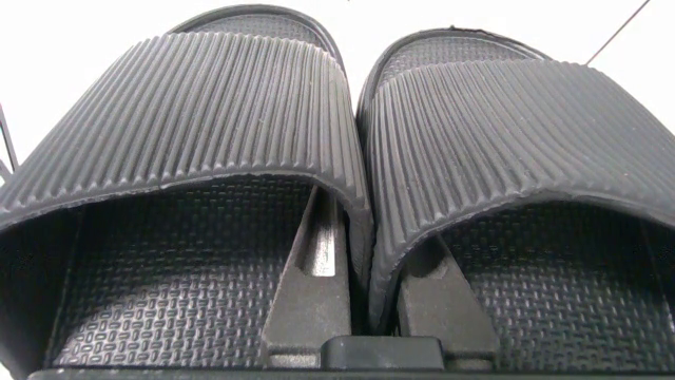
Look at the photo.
<question>Depth of the point at (x=539, y=21) from the viewer?</question>
<answer>Around 369 millimeters.</answer>
<question>How far into the scene is the point at (x=611, y=32), counting from the camera?</question>
<answer>340 millimeters from the camera.</answer>
<question>How far is the point at (x=603, y=62) to the point at (x=538, y=33)?</question>
<answer>Around 71 millimeters, point to point.</answer>
<question>Let me know the depth of the point at (x=538, y=33).</question>
<answer>Looks like 373 millimeters.</answer>
